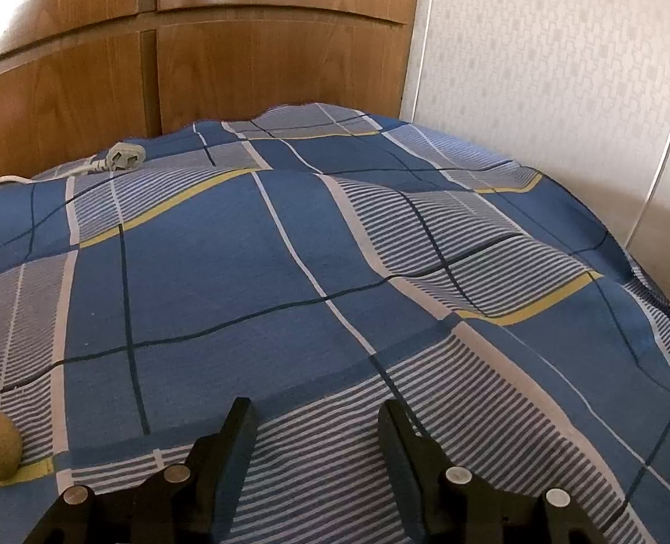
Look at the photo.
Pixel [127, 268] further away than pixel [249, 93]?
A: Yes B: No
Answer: B
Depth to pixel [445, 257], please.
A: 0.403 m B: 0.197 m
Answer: B
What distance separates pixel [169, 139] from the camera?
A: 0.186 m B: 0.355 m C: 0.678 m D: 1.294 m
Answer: B
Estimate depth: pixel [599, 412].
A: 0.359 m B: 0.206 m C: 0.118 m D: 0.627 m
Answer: C
